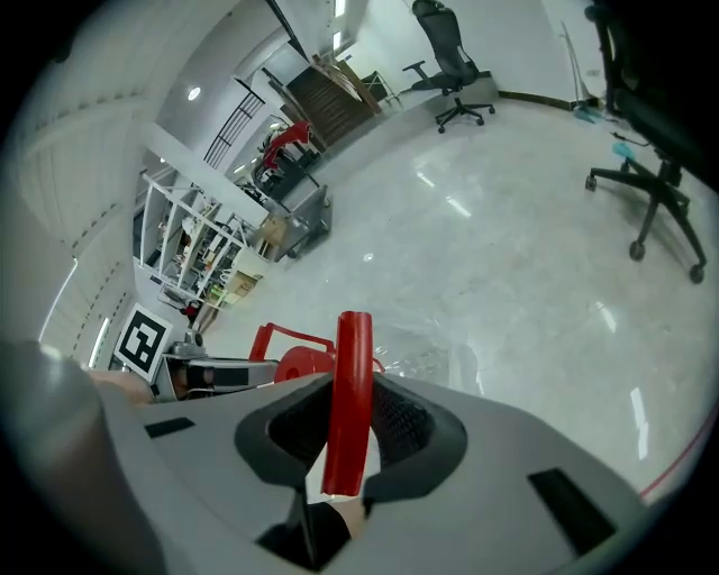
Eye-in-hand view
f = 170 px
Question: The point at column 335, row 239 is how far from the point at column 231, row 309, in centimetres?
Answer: 237.9 cm

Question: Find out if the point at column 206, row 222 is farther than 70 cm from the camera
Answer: Yes

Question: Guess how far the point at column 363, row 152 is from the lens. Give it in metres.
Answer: 1.710 m

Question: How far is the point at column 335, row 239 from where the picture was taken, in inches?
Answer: 51.1 in

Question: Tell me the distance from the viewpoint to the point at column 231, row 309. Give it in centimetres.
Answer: 249.5 cm

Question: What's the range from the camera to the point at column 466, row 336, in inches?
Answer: 18.7 in

